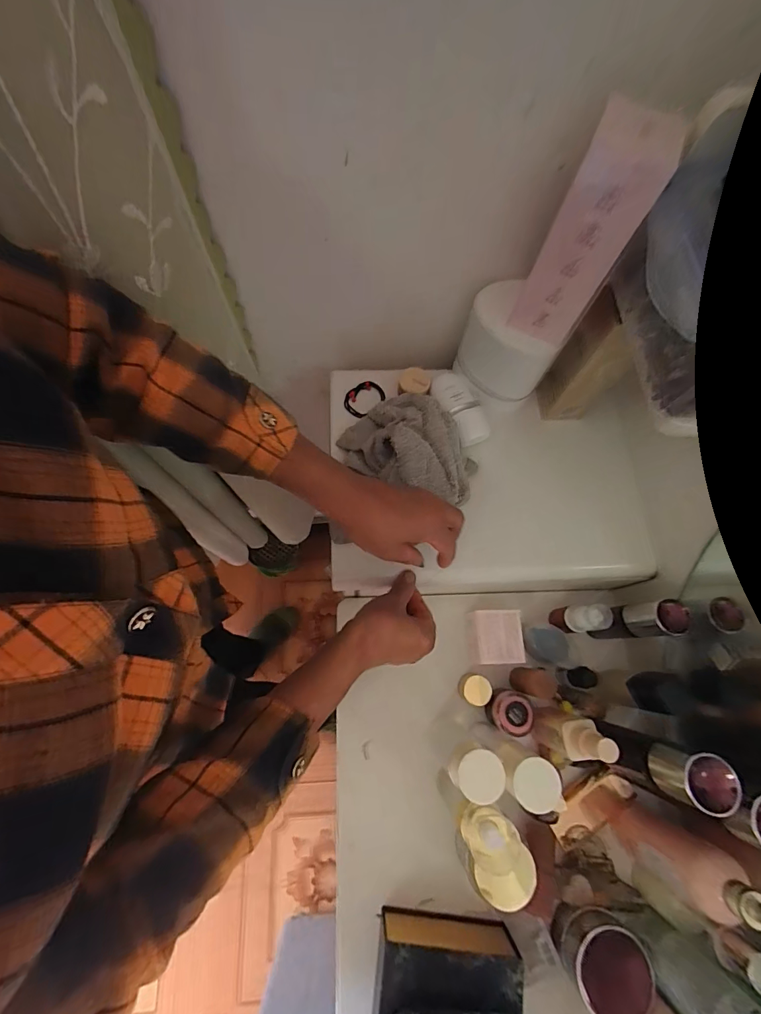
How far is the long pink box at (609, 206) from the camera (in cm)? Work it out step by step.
Edges: (654, 108), (546, 344)
Real size ≈ 22.7 cm
Size in the image = √((654 − 546)² + (344 − 108)²) = 260 px
Focal length ≈ 400 px
Distance from the camera = focal length × real size / size in the image = 400 × 22.7 / 260 = 34.9 cm
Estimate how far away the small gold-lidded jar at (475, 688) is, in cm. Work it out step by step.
Edges: (458, 690), (493, 690)
Real size ≈ 4.2 cm
Size in the image = 493 − 458 = 35 px
Distance from the camera = focal length × real size / size in the image = 400 × 4.2 / 35 = 48.0 cm
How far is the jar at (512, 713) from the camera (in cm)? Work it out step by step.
Edges: (509, 689), (509, 736)
Real size ≈ 5.5 cm
Size in the image = 736 − 689 = 47 px
Distance from the camera = focal length × real size / size in the image = 400 × 5.5 / 47 = 46.8 cm
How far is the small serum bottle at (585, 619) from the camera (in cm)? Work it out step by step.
Edges: (549, 623), (614, 617)
Real size ≈ 8.0 cm
Size in the image = √((614 − 549)² + (623 − 617)²) = 65 px
Distance from the camera = focal length × real size / size in the image = 400 × 8.0 / 65 = 49.2 cm
